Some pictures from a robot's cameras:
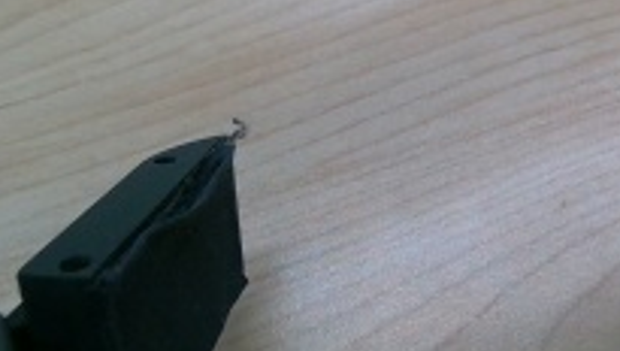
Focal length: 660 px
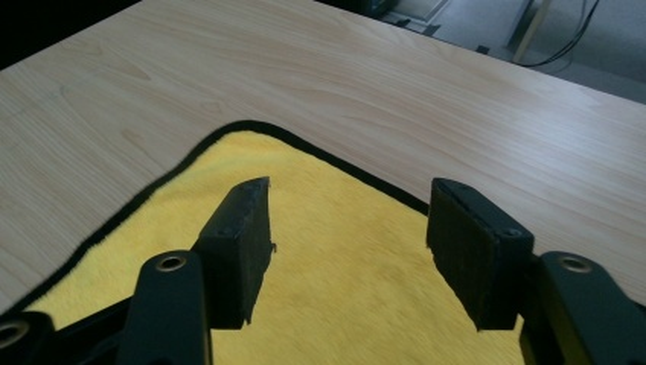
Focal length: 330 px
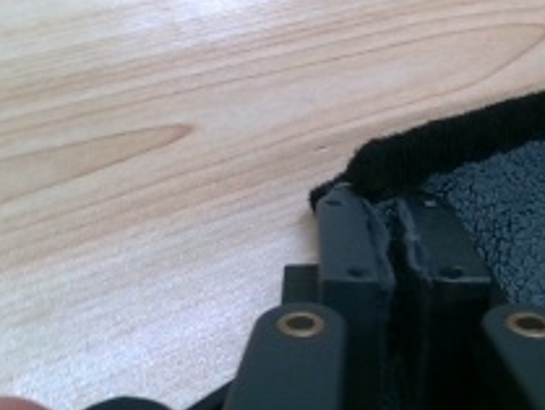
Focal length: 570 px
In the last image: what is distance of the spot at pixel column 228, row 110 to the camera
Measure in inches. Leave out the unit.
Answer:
5.2
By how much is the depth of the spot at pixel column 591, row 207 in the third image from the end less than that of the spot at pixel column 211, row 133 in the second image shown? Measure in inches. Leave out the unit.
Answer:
5.5
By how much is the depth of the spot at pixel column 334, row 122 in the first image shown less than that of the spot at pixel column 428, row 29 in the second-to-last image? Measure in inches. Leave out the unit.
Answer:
56.1
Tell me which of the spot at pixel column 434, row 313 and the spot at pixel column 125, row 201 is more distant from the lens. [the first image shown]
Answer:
spot at pixel column 434, row 313
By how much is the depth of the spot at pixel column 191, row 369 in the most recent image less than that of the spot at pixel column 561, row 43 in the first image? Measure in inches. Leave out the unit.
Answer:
1.0
